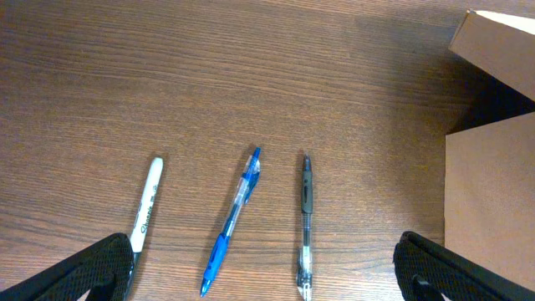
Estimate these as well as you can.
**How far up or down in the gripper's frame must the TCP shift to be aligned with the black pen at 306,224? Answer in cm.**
Down 10.7 cm.

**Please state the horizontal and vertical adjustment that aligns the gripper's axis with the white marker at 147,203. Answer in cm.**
Left 11.0 cm; down 7.9 cm.

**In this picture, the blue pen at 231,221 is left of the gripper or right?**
Left.

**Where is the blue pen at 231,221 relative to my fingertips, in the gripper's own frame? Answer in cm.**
Left 3.4 cm; down 9.9 cm; forward 12.8 cm.

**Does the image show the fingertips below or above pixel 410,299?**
Above.

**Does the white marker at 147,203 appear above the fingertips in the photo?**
Yes.

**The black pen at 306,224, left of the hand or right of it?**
Right.

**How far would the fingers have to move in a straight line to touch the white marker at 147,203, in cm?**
About 18.7 cm.

